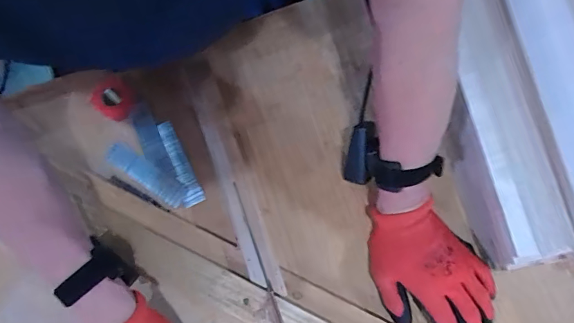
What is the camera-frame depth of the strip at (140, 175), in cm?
51.4
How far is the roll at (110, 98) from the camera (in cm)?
53.1
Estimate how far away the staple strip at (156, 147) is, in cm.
52.2
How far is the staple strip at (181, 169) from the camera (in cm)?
51.7
